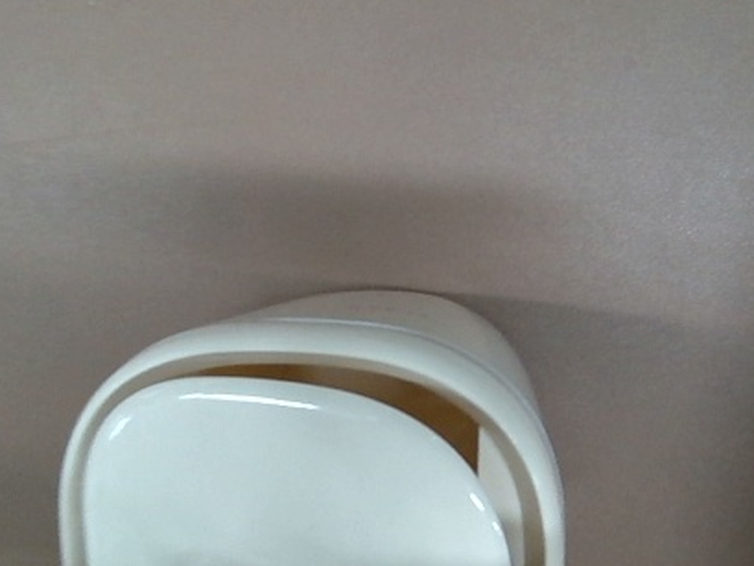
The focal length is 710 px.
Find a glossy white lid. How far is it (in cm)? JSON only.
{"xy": [253, 513], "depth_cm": 16.6}
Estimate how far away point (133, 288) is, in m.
0.305
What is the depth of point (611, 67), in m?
0.266
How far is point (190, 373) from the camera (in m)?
0.171
